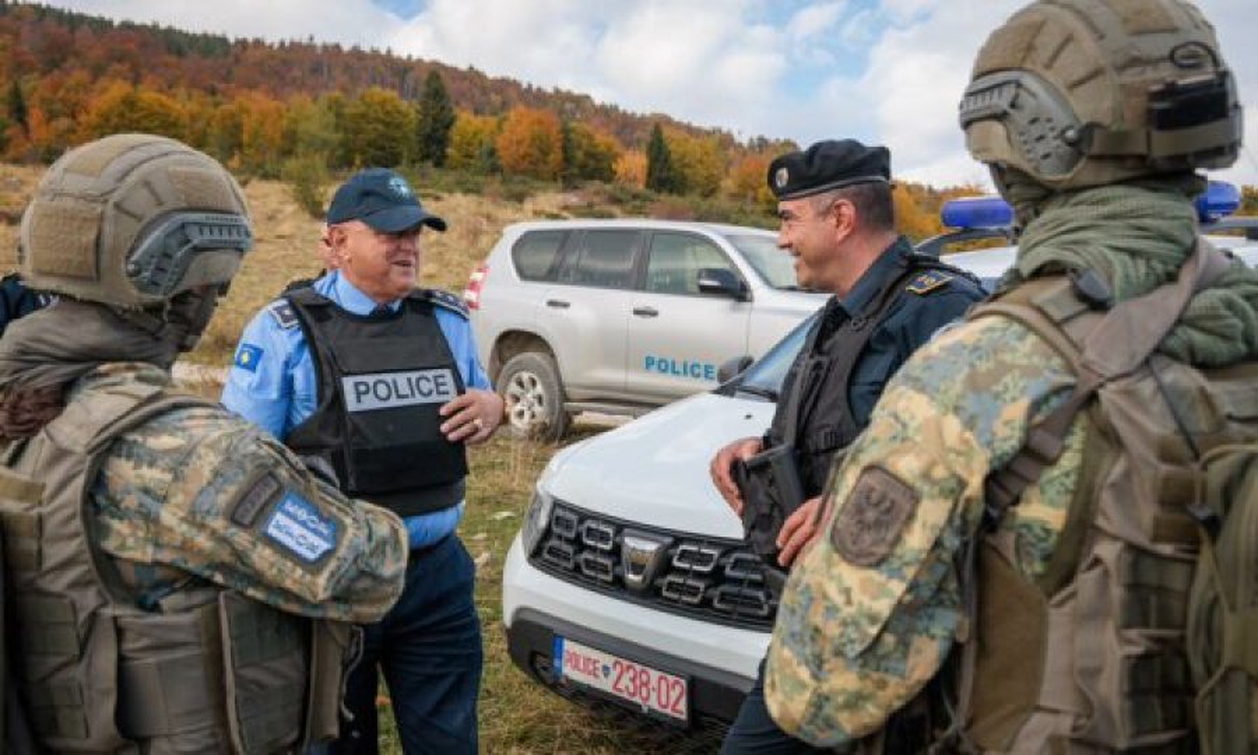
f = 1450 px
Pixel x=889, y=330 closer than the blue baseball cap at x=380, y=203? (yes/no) yes
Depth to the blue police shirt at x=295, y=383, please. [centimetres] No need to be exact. 331 centimetres
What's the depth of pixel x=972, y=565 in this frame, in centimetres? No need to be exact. 224 centimetres
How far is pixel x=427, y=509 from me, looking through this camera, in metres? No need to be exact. 3.37 metres
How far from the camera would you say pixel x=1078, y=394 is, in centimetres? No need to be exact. 216 centimetres
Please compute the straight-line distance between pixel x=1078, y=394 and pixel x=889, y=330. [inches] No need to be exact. 33 inches
